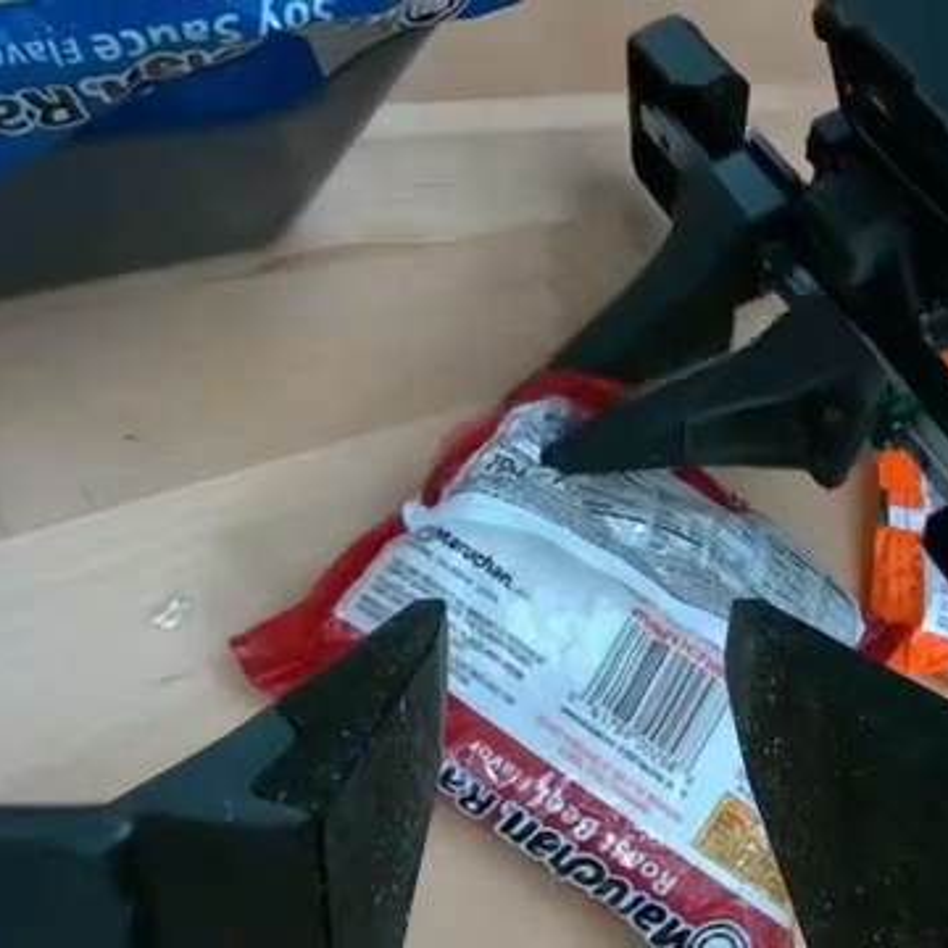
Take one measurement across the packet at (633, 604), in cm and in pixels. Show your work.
True size ≈ 9.9 cm
Edge pixels: (490, 824), (712, 485)
Size in pixels = √((712 − 490)² + (824 − 485)²) = 405 px
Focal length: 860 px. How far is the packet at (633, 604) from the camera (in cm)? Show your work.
Depth = focal length × true size ÷ size in pixels = 860 × 9.9 ÷ 405 = 21.0 cm
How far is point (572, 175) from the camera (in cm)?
27.7
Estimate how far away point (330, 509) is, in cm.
20.4
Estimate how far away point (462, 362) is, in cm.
23.4
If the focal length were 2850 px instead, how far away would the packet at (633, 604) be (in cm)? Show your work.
Depth = focal length × true size ÷ size in pixels = 2850 × 9.9 ÷ 405 = 69.7 cm
